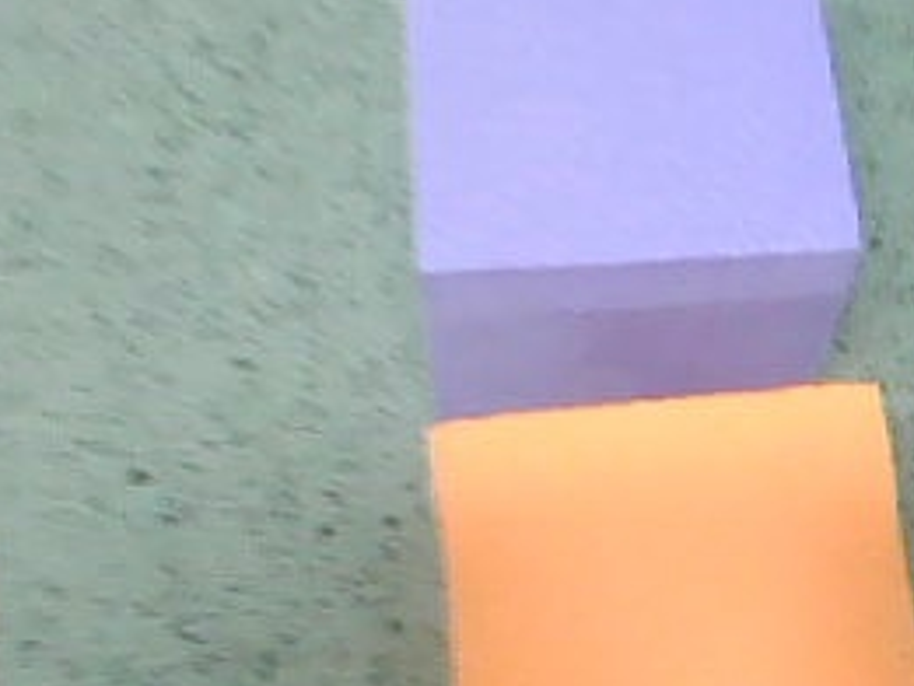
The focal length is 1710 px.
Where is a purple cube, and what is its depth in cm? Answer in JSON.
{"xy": [639, 232], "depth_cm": 22.9}
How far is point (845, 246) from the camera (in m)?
0.229
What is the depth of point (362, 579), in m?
0.266
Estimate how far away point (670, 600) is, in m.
0.206
